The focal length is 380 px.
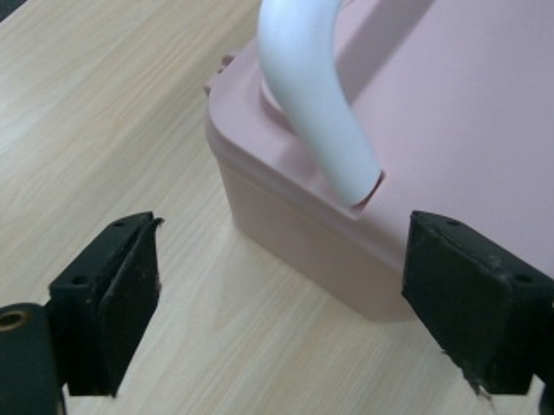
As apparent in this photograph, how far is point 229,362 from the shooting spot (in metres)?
0.26

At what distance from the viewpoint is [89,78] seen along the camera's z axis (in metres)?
0.33

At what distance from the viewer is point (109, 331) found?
0.07 metres

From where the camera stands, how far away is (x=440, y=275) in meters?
0.09

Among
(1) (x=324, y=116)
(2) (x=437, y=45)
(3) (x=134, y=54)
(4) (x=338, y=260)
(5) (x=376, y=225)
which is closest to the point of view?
(1) (x=324, y=116)

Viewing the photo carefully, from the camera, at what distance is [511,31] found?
0.17 m

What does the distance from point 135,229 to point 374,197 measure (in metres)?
0.09

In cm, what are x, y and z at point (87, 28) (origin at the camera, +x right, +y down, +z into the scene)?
(-18.6, -17.6, 35.4)

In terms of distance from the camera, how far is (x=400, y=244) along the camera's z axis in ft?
0.47

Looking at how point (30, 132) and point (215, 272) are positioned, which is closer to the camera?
point (215, 272)

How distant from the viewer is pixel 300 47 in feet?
0.32

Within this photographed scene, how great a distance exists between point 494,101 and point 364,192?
70 millimetres

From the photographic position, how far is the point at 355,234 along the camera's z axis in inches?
6.06

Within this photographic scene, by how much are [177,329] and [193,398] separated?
0.153 feet

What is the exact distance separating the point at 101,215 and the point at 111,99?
0.361 feet

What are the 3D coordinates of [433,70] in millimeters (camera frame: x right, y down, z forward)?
(65, -57, 160)

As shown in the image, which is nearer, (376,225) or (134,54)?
(376,225)

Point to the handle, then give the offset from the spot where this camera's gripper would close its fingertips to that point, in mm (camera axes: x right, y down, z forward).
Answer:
(312,95), offset (8, -39, -7)
